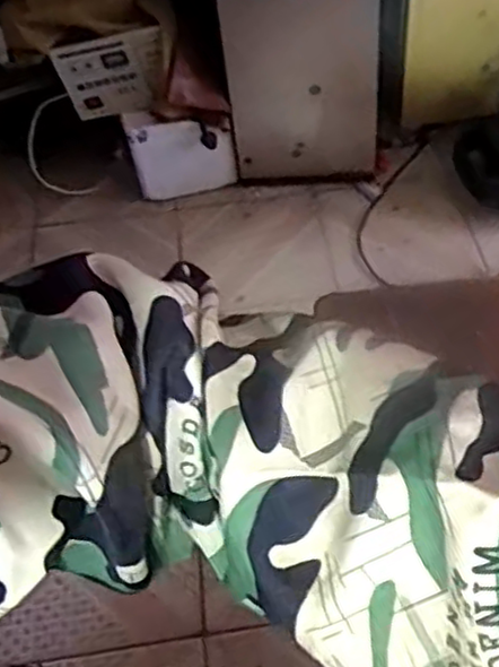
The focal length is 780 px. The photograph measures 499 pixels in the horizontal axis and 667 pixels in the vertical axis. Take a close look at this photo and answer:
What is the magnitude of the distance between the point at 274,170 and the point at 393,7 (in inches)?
15.64

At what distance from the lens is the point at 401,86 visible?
1604 millimetres

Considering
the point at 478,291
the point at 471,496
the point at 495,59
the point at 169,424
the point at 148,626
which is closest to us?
the point at 471,496

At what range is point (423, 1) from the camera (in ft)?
4.791

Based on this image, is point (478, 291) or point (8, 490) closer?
point (8, 490)

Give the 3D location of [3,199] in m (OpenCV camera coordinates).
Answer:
(-0.531, -0.292, 1.739)

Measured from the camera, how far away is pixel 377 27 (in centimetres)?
141.5

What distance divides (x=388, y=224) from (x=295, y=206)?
0.201m

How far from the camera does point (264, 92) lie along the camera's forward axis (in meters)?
1.457

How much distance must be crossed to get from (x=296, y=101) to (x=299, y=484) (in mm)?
1279

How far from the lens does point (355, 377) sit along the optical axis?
1.093 ft

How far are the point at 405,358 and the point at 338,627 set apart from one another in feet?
0.368

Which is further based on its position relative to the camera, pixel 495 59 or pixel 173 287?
pixel 495 59

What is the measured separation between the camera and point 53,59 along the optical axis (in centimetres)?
139.8

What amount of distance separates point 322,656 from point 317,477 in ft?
0.229

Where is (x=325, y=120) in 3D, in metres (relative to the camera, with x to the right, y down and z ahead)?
(0.154, -0.428, 1.547)

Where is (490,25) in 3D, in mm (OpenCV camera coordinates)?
(488, -624, 1524)

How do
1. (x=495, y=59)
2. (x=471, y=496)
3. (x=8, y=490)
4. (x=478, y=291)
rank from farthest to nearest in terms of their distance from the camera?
(x=495, y=59) > (x=478, y=291) > (x=8, y=490) > (x=471, y=496)

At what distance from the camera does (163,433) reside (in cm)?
35.3

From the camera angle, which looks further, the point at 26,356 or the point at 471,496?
the point at 26,356

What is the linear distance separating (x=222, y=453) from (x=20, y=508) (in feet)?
0.265

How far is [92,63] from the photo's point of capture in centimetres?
139.8

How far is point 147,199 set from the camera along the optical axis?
65.28 inches
